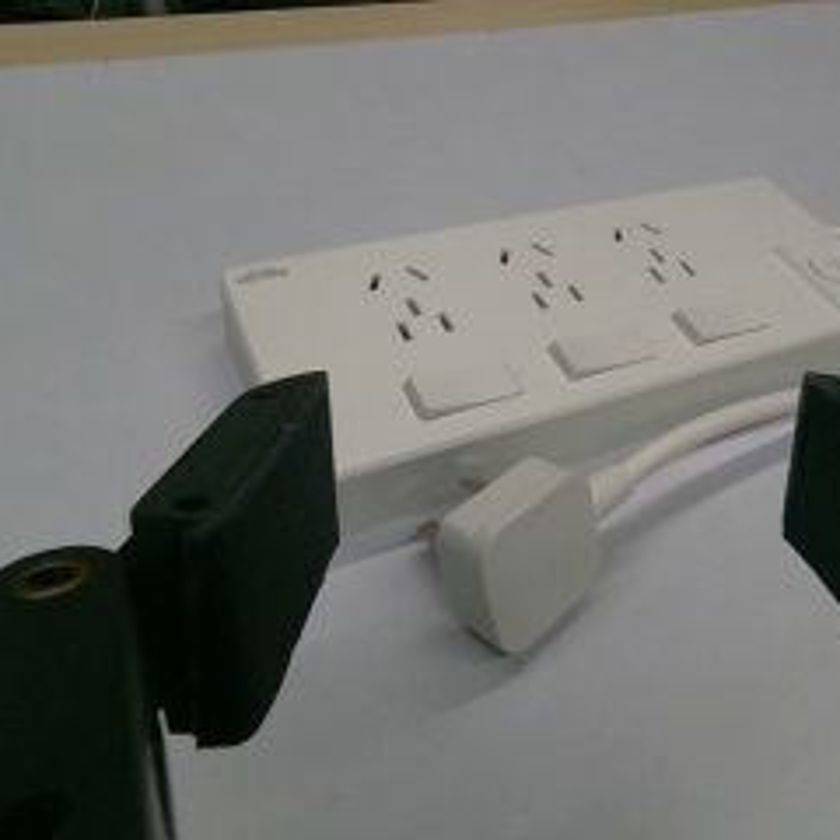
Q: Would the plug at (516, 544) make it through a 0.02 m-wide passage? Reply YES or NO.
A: NO
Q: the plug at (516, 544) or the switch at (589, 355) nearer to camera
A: The plug
